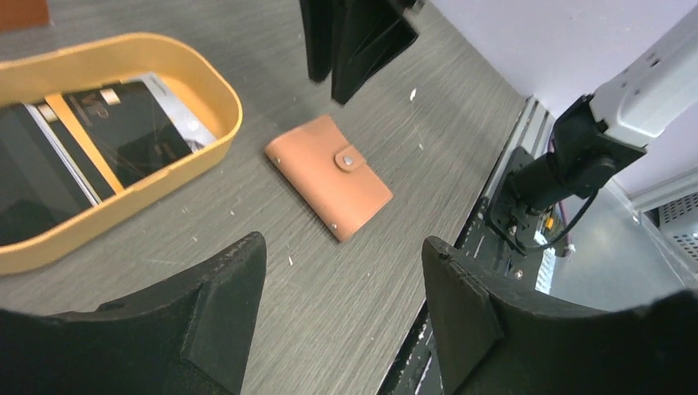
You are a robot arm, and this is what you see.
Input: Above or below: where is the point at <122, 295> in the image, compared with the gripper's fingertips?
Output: The point at <122, 295> appears below the gripper's fingertips in the image.
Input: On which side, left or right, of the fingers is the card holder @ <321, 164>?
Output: To center on the card holder @ <321, 164>, the arm must translate left.
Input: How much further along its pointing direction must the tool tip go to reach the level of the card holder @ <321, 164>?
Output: For the fingertips to be even with the card holder @ <321, 164>, the arm must advance 5.5in.
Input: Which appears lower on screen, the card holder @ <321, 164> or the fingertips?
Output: In the picture, the fingertips appear lower than the card holder @ <321, 164>.
